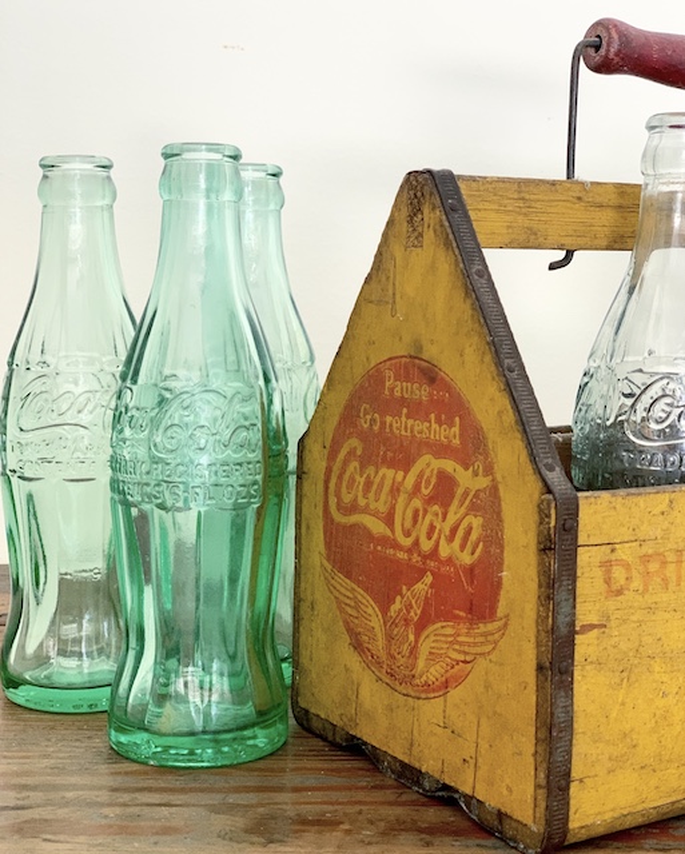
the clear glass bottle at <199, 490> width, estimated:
0.05 metres
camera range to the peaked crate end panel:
0.60 metres
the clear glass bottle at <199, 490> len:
0.20 metres
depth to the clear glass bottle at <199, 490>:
0.62 metres
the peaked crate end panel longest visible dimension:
0.19 metres
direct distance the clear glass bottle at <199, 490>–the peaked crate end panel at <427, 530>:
0.07 metres
